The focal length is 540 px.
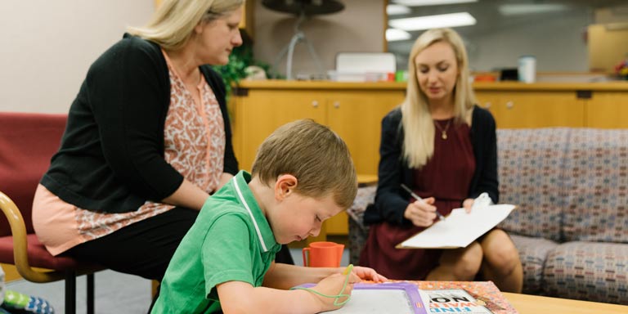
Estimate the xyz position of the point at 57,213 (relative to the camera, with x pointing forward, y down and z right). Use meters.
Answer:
(1.26, 0.13, -0.60)

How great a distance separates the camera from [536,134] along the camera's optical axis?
2299mm

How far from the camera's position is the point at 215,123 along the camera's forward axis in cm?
149

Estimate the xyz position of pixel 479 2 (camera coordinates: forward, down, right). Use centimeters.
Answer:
(386, -110, 118)

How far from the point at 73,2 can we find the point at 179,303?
2.52m

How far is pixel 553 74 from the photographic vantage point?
3.79m

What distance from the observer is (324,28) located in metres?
3.97

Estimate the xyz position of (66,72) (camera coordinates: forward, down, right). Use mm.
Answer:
(2875, -449, -1313)

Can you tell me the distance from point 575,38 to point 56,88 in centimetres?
334

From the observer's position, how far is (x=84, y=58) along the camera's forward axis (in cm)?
295

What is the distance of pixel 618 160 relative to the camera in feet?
6.92

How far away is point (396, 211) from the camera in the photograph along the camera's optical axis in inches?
68.4

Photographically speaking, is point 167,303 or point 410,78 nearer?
point 167,303

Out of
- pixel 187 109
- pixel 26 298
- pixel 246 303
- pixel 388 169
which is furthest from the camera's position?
pixel 388 169

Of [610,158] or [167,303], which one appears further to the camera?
[610,158]

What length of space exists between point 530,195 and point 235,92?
6.42 ft

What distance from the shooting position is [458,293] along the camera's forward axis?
0.99 metres

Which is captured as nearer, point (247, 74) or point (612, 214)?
point (612, 214)

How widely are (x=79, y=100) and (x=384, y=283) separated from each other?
0.87 m

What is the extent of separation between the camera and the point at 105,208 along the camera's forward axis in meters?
1.25

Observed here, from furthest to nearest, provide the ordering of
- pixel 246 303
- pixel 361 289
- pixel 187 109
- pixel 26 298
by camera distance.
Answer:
pixel 187 109
pixel 26 298
pixel 361 289
pixel 246 303

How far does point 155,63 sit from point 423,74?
0.94 m

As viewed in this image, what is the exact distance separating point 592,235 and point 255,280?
1.64 m
